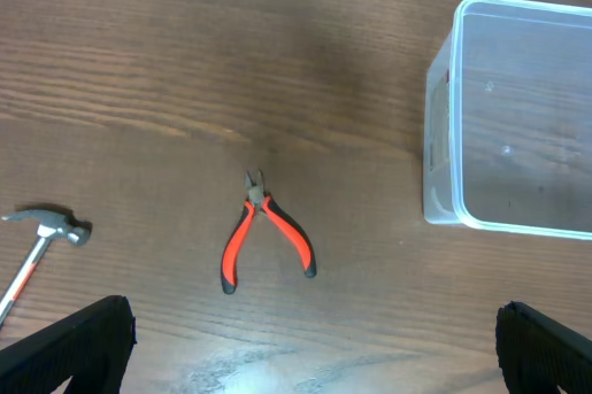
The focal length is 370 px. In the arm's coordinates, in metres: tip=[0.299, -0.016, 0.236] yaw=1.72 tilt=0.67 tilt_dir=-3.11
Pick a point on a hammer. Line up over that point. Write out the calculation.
Hammer: pixel (56, 226)
Spot straight below the gripper: (289, 282)
Error right in the image ≈ -0.200 m
Error up in the image ≈ 0.045 m
Image right, in the arm's axes = (cos(yaw), sin(yaw)) = (cos(1.72), sin(1.72)) = (-0.149, 0.989)
Image up, in the arm's axes = (-sin(yaw), cos(yaw)) = (-0.989, -0.149)
Move = error right × image right + error up × image up = -0.200 × (-0.149, 0.989) + 0.045 × (-0.989, -0.149) = (-0.015, -0.205) m
Goal = tip + move = (0.299, -0.016) + (-0.015, -0.205) = (0.284, -0.221) m
Length of the move = √((-0.015)² + (-0.205)²) = 0.206 m
Lined up before moving (within 0.02 m)? 0.206 ≥ 0.02, so no
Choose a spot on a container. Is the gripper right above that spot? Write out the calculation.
Container: pixel (552, 129)
Spot straight below the gripper: (289, 282)
Error right in the image ≈ 0.269 m
Error up in the image ≈ 0.154 m
Image right, in the arm's axes = (cos(yaw), sin(yaw)) = (cos(1.72), sin(1.72)) = (-0.149, 0.989)
Image up, in the arm's axes = (-sin(yaw), cos(yaw)) = (-0.989, -0.149)
Move = error right × image right + error up × image up = 0.269 × (-0.149, 0.989) + 0.154 × (-0.989, -0.149) = (-0.192, 0.243) m
Goal = tip + move = (0.299, -0.016) + (-0.192, 0.243) = (0.107, 0.227) m
Length of the move = √((-0.192)² + 0.243²) = 0.310 m
Lined up (within 0.02 m)? 0.310 ≥ 0.02, so no
